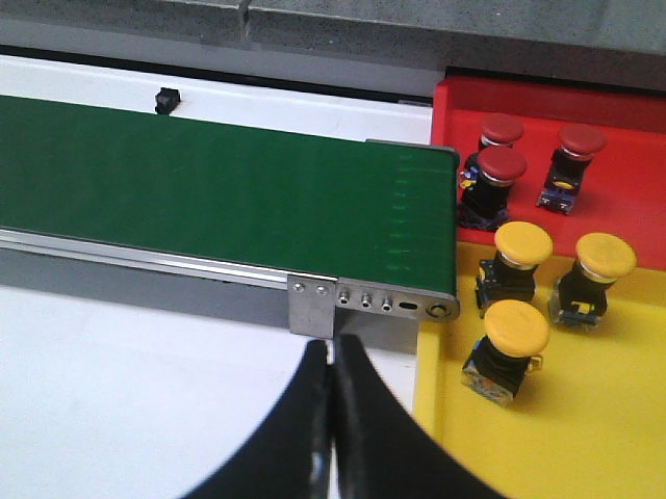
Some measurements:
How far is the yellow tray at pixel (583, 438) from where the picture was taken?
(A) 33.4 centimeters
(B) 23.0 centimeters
A

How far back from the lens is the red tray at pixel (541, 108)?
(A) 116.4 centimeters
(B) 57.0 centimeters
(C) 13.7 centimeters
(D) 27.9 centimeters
B

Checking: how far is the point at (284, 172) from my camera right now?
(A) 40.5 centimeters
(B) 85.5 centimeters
A

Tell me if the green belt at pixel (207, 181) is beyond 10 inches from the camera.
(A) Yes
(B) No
A

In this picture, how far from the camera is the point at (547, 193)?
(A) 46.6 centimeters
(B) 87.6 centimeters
A

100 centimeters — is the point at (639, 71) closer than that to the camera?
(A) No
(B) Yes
B

